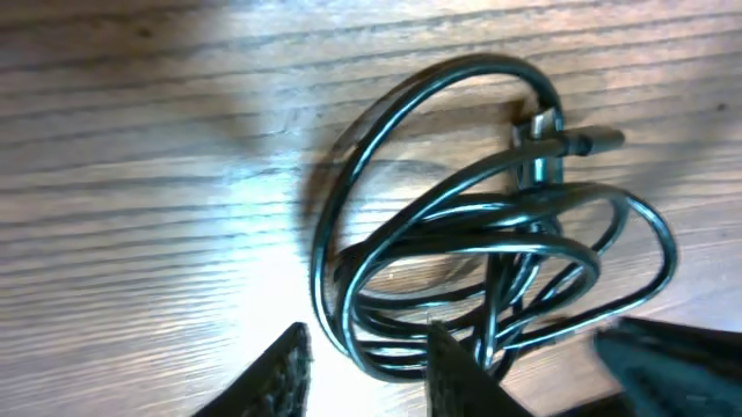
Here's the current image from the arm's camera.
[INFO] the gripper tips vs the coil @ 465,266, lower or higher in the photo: lower
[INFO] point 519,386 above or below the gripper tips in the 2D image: below
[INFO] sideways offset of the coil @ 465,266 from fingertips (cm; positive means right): 4
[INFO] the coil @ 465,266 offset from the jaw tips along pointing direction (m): 0.07
